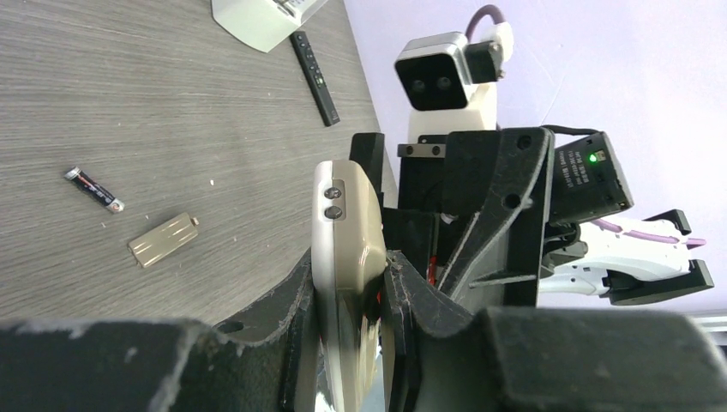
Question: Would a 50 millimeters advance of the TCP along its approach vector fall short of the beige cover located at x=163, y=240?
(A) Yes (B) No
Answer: A

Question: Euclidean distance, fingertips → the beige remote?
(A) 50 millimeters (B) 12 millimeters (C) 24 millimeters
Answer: A

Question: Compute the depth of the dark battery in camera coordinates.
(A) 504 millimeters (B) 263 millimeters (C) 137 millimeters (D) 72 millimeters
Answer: B

